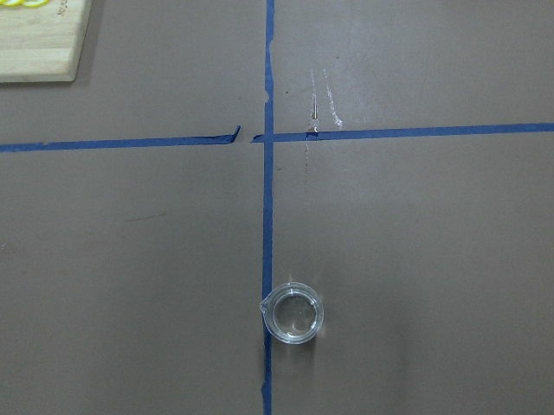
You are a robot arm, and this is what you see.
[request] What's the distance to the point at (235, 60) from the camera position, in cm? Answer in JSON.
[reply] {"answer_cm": 47.8}
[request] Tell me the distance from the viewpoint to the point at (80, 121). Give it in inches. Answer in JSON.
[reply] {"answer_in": 18.5}
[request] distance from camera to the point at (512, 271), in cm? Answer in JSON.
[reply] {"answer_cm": 38.5}
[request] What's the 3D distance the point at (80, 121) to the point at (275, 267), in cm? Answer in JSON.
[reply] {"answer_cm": 28.9}
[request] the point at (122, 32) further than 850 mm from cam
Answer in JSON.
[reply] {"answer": false}
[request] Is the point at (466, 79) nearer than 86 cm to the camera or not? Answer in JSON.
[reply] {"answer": true}
